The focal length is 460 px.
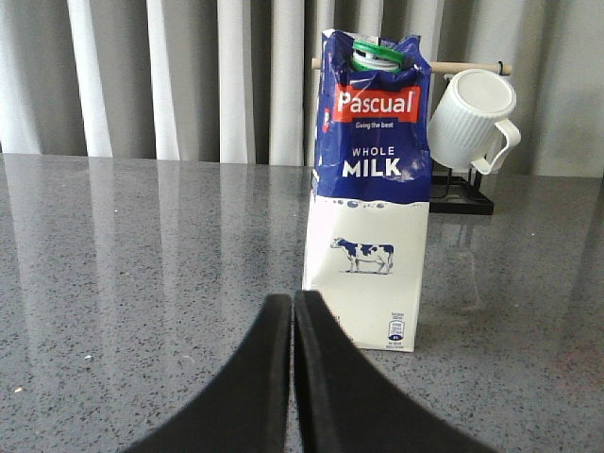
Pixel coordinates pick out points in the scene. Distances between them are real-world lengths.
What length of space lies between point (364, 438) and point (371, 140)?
213 mm

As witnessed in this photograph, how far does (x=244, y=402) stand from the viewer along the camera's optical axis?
68 millimetres

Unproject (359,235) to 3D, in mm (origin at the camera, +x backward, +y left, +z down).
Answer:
(-273, -33, 18)

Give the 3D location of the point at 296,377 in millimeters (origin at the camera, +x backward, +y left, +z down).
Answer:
(-100, 1, 37)

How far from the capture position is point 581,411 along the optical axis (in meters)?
0.268

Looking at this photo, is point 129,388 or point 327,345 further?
point 129,388

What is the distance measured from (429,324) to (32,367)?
0.879ft

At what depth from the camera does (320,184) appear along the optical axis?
273 millimetres

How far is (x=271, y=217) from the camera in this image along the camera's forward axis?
541 mm

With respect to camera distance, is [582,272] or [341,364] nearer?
[341,364]

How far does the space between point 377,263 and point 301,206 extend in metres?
0.307

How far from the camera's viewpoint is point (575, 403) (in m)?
0.275

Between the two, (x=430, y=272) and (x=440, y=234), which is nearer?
(x=430, y=272)

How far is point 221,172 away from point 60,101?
31.1 cm

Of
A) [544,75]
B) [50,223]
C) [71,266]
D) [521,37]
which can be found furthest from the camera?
[544,75]

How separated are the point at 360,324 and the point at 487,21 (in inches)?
22.59

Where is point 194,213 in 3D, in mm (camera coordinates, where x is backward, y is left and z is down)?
(-546, 127, 9)

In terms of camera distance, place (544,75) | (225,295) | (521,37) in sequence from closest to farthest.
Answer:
(225,295), (521,37), (544,75)

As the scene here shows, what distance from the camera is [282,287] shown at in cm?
38.9

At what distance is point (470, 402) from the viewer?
272 mm

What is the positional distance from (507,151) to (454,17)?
0.301 meters

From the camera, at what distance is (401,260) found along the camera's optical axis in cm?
28.0

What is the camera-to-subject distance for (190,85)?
29.48 inches
